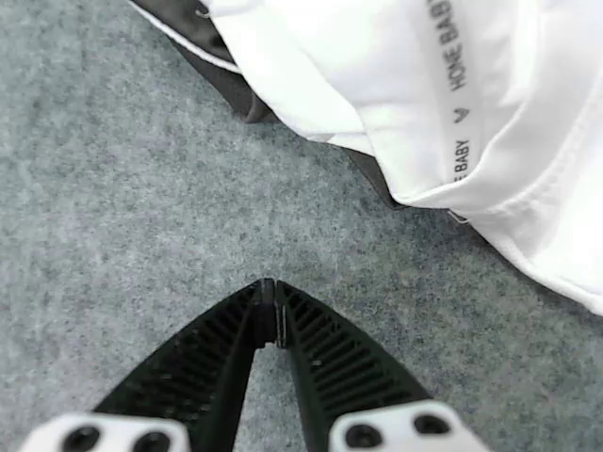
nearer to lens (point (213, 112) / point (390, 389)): Point (390, 389).
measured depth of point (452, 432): 0.07m.
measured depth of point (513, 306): 0.13m.
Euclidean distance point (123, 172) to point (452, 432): 0.12m.
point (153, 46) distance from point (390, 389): 0.13m.
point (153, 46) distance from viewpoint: 0.14m.
